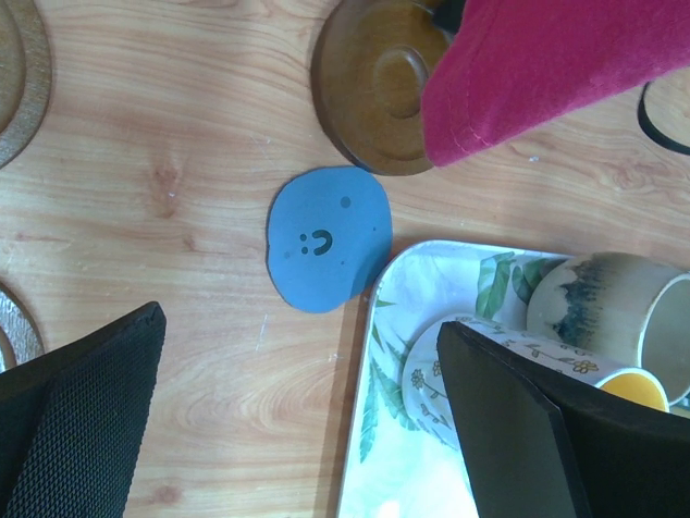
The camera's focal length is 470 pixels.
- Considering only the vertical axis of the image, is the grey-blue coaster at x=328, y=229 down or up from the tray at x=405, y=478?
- up
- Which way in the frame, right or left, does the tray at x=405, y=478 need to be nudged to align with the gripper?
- left
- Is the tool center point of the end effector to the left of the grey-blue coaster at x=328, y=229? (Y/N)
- Y
